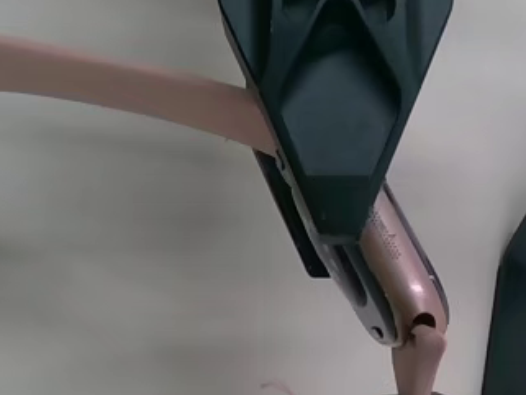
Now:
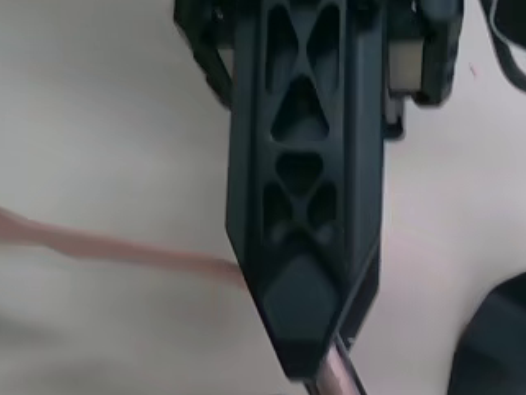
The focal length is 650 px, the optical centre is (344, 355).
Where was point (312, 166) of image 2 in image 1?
out of view
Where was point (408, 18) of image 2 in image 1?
out of view
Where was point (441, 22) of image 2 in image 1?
out of view
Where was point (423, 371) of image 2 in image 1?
[464, 293]
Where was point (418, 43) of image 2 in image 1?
out of view
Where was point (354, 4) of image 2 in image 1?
out of view
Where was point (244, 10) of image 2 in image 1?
out of view
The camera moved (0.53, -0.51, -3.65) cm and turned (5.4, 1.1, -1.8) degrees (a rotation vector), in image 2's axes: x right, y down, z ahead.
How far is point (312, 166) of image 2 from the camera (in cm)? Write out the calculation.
Same point in image 1: out of view, so can't triangulate
Estimated depth ≈ 11.2 cm
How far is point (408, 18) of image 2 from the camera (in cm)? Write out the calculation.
Same point in image 1: out of view, so can't triangulate
Estimated depth ≈ 12.6 cm
